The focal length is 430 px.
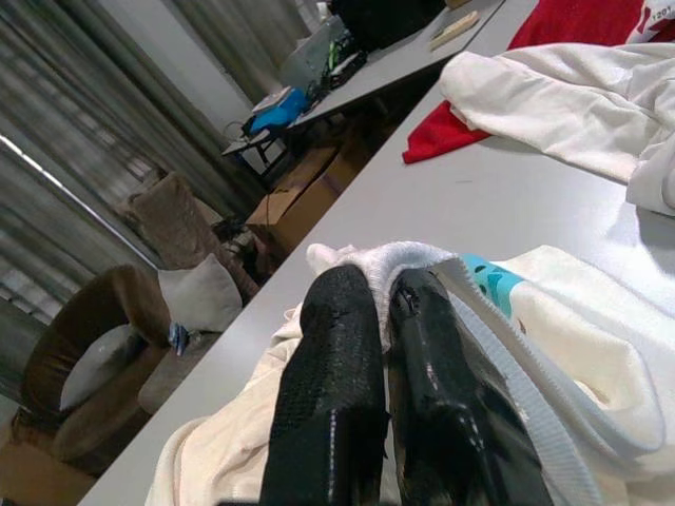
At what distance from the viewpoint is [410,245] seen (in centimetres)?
9.0

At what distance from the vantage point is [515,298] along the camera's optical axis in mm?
268

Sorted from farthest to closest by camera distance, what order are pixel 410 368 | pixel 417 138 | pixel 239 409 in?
pixel 417 138, pixel 239 409, pixel 410 368

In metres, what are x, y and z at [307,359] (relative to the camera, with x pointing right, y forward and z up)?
(-0.005, 0.067, -0.017)

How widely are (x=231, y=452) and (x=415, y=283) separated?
9.58 inches

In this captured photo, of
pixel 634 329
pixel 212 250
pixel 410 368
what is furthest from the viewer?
pixel 212 250

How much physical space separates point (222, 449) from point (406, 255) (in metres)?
0.25

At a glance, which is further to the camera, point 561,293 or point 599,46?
point 599,46

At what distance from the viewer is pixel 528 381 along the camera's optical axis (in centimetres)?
10.4

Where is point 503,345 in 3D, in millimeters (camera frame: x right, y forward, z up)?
(41, 107, -23)

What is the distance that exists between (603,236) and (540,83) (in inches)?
9.35

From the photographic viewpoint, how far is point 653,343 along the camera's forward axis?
242 mm

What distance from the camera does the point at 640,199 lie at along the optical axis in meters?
0.30

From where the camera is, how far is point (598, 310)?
27.8 cm

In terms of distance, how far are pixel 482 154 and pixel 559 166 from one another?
0.12 meters

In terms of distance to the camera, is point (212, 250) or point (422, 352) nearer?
point (422, 352)

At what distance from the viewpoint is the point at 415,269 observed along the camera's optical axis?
8.8 centimetres

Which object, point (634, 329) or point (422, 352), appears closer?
point (422, 352)

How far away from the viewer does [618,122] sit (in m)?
0.38

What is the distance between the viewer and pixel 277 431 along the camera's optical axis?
62 mm

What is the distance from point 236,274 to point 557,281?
1147mm

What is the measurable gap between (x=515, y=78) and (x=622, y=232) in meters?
0.27

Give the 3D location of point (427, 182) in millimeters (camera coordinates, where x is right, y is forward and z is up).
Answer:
(119, 577, 95)
